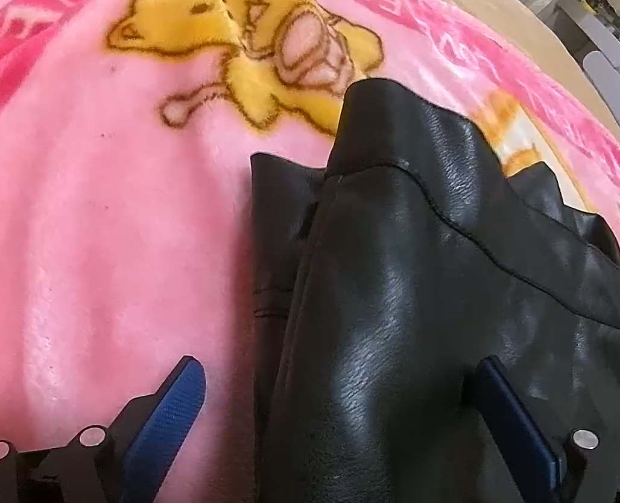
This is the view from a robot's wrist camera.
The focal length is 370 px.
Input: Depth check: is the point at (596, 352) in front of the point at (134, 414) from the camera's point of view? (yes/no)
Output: no
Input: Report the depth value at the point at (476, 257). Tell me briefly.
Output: Looks like 0.128 m.
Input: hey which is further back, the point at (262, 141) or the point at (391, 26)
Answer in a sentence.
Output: That would be the point at (391, 26).
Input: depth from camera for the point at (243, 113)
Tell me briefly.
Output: 0.170 m from the camera.
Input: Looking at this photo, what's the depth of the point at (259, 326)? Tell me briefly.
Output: Roughly 0.123 m.
